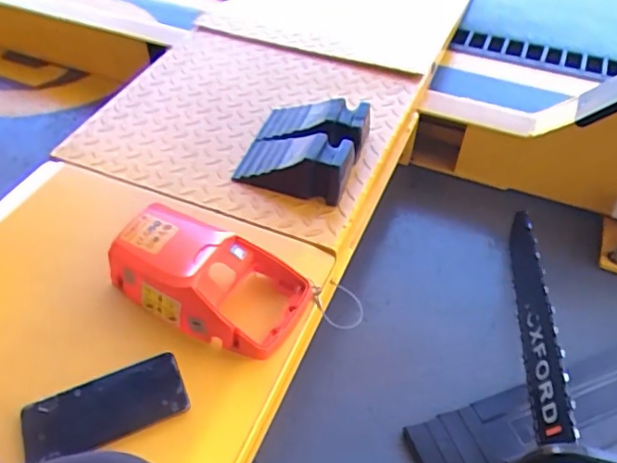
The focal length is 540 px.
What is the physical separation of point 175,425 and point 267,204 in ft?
1.140

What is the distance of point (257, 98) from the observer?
3.320 ft

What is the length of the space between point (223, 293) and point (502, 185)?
660 millimetres

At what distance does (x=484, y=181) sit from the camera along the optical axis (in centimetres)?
107.1

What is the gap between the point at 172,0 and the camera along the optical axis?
67.47 inches

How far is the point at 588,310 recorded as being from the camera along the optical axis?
865 mm

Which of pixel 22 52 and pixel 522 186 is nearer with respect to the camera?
pixel 522 186

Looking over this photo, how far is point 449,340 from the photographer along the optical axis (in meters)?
0.868

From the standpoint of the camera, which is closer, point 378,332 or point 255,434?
point 255,434

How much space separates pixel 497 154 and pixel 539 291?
1.038ft

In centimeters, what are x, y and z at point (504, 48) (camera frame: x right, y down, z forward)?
(49.3, -46.0, 135.1)

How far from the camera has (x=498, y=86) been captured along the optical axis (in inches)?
49.61

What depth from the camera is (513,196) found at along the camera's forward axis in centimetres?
105.6

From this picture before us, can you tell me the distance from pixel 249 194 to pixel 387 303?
30.3cm

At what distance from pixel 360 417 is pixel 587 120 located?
2.000 feet

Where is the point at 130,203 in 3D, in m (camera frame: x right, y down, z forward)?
(-0.264, -0.042, 0.796)

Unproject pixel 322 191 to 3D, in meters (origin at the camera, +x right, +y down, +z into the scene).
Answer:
(0.021, -0.059, 0.784)

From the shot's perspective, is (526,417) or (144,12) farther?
(144,12)

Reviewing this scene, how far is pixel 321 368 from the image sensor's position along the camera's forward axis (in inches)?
31.64

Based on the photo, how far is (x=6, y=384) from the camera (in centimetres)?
69.9

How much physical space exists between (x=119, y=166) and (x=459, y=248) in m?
0.615

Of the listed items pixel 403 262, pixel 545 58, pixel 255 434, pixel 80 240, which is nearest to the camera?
pixel 255 434

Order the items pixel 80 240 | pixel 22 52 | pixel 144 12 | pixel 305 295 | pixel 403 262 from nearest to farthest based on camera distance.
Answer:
pixel 305 295 → pixel 80 240 → pixel 403 262 → pixel 22 52 → pixel 144 12
